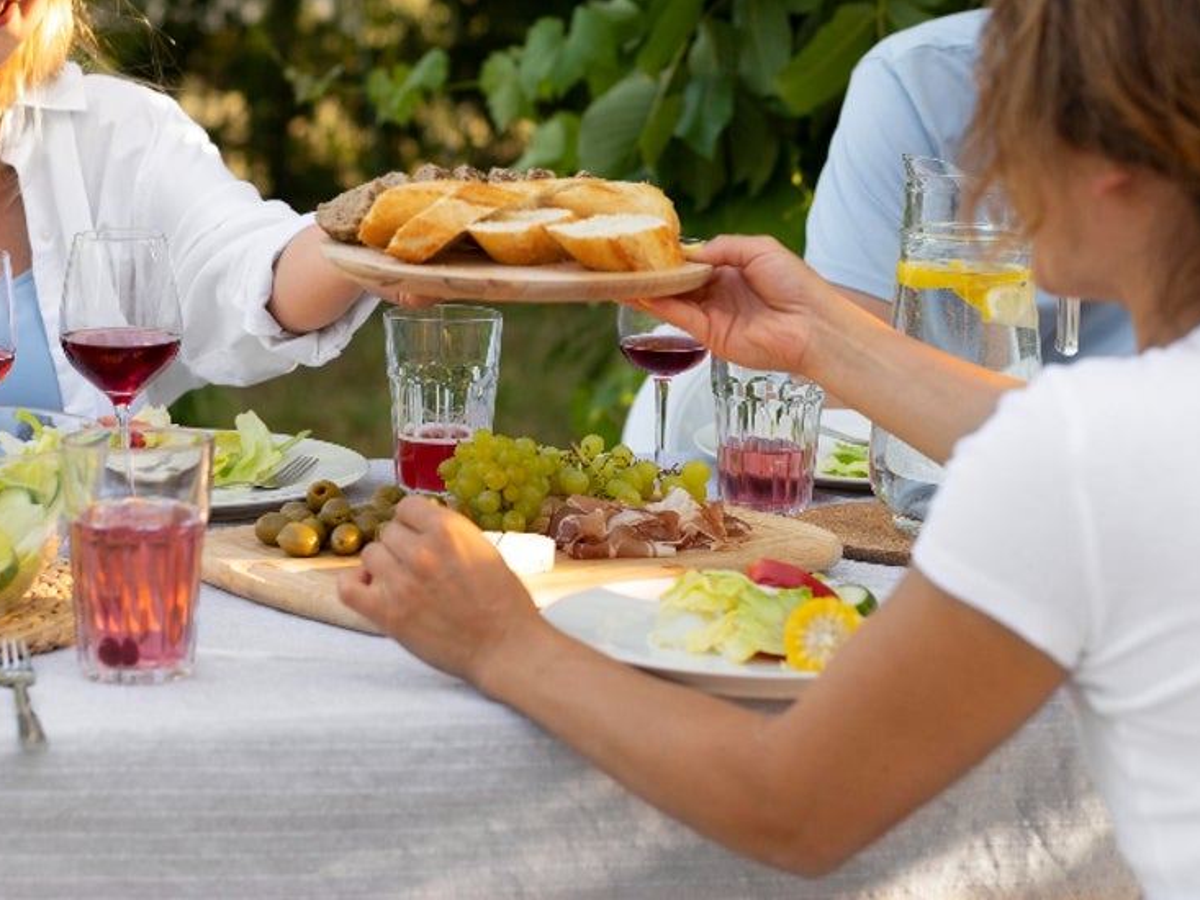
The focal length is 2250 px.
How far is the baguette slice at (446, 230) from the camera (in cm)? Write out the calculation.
Endpoints: (386, 252), (493, 209)
True size ≈ 11.2 cm
Size in the image = sqrt((493 - 386)^2 + (252 - 209)^2) = 115 px
Depth = focal length * true size / size in the image = 2250 * 11.2 / 115 = 219.1 cm
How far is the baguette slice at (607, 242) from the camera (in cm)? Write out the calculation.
Endpoints: (553, 238), (679, 238)
True size ≈ 12.2 cm
Size in the image = 679 - 553 = 126 px
Depth = focal length * true size / size in the image = 2250 * 12.2 / 126 = 217.9 cm
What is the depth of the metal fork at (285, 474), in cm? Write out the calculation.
Endpoints: (260, 489), (316, 456)
True size ≈ 7.2 cm
Size in the image = sqrt((316 - 260)^2 + (489 - 456)^2) = 65 px
Depth = focal length * true size / size in the image = 2250 * 7.2 / 65 = 249.2 cm
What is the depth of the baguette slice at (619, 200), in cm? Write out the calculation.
Endpoints: (547, 192), (676, 211)
True size ≈ 13.7 cm
Size in the image = sqrt((676 - 547)^2 + (211 - 192)^2) = 130 px
Depth = focal length * true size / size in the image = 2250 * 13.7 / 130 = 237.1 cm
